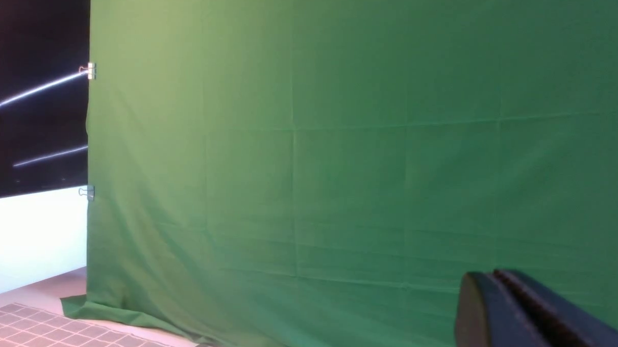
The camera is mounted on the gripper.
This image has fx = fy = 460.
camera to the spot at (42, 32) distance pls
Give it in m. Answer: Approximately 1.131 m.
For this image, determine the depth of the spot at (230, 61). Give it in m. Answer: Approximately 0.849 m.
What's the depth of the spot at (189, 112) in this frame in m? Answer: Approximately 0.896 m.
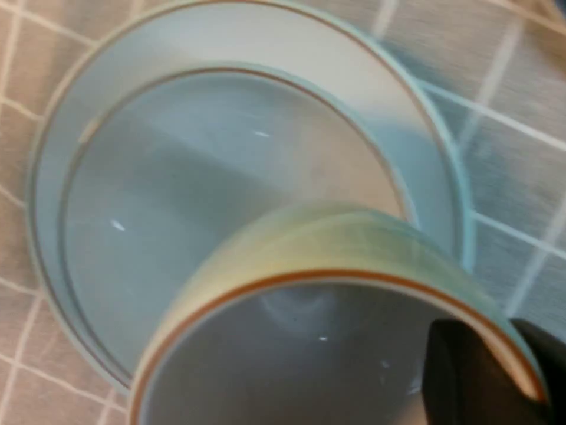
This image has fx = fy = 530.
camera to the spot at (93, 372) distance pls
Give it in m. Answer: Approximately 0.254 m.
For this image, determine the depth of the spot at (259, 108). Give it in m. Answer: Approximately 0.213 m.
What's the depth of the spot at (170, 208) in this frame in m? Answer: Approximately 0.226 m.
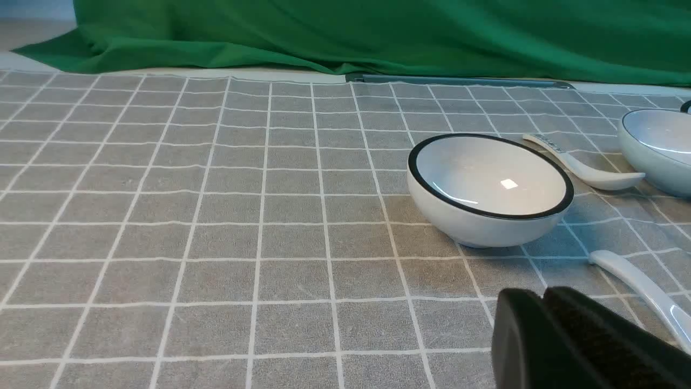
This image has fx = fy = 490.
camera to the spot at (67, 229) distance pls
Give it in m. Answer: Approximately 0.347 m.
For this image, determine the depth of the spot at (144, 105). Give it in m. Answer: Approximately 0.516 m.
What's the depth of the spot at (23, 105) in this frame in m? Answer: Approximately 0.496 m.
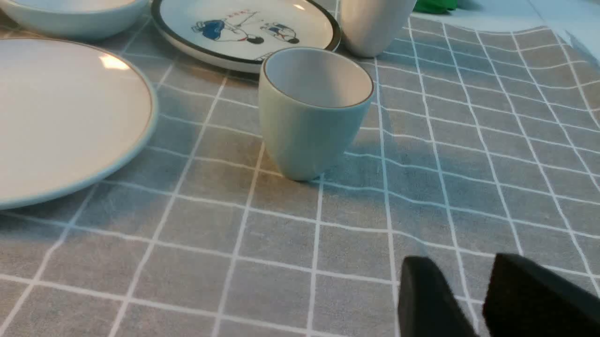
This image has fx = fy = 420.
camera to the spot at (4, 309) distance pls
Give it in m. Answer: Approximately 0.207 m.
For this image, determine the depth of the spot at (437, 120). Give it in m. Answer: Approximately 0.396 m.
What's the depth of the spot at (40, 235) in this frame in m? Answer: Approximately 0.240 m.
